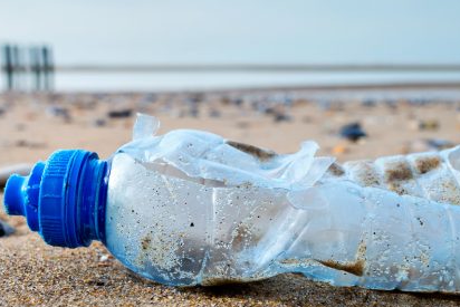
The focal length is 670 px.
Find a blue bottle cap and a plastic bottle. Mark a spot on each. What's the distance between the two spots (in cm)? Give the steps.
Blue bottle cap: at (63, 198), depth ≈ 22.7 cm
Plastic bottle: at (299, 213), depth ≈ 24.4 cm
Offset across the image ≈ 8.1 cm
Depth offset = 24.4 − 22.7 = 1.7 cm
Total distance = √(offset across the image² + depth offset²) = √(8.1² + 1.7²) = 8.3 cm
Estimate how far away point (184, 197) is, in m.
0.243
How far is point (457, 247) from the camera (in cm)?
24.5
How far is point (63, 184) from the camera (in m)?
0.227
